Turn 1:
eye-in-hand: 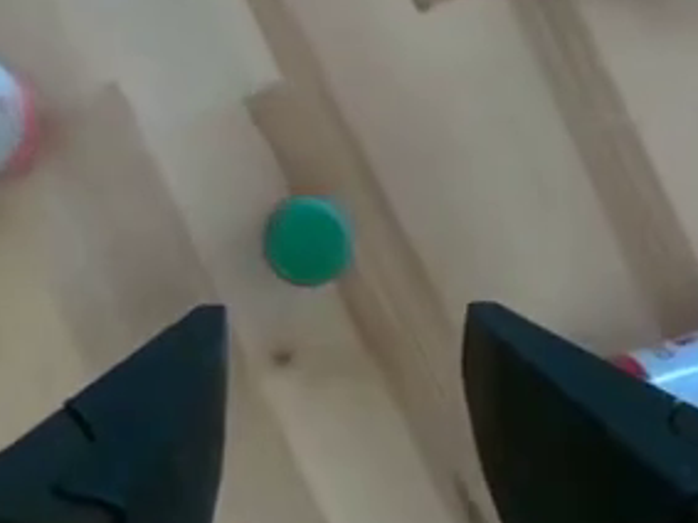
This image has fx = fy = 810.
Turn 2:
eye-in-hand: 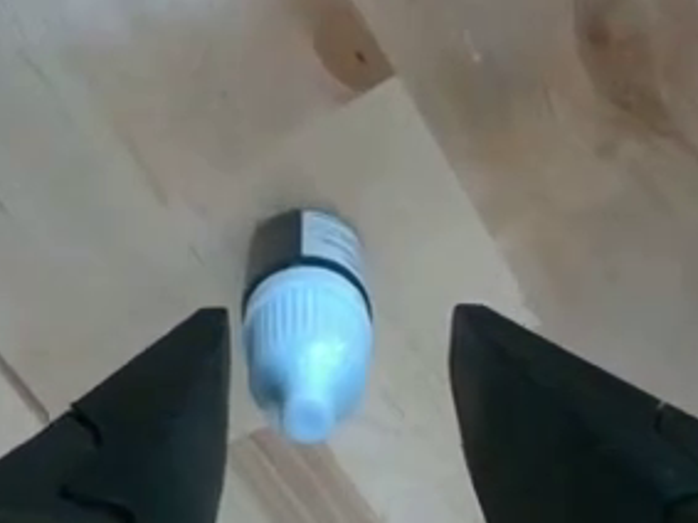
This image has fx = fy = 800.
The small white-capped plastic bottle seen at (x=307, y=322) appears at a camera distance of 99 millimeters.
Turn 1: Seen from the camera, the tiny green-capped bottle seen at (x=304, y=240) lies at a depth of 175 millimeters.
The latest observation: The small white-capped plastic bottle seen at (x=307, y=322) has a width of 17 millimeters.
